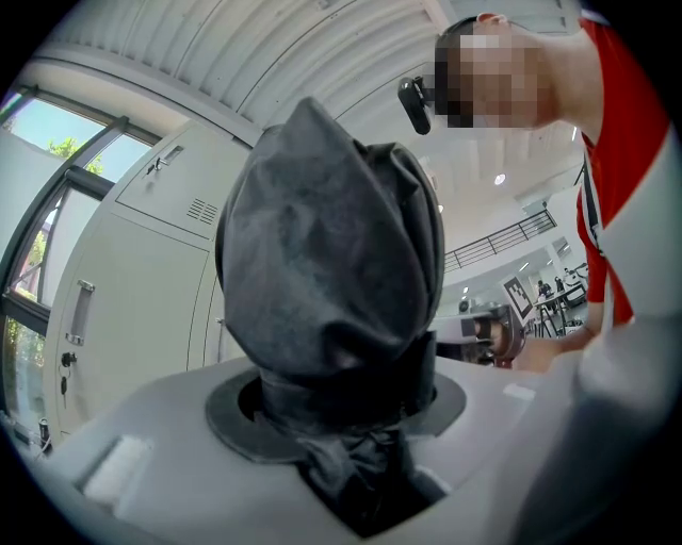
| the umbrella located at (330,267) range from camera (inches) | 2.4 |
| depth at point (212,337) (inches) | 10.3 |
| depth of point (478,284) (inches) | 188.3 |
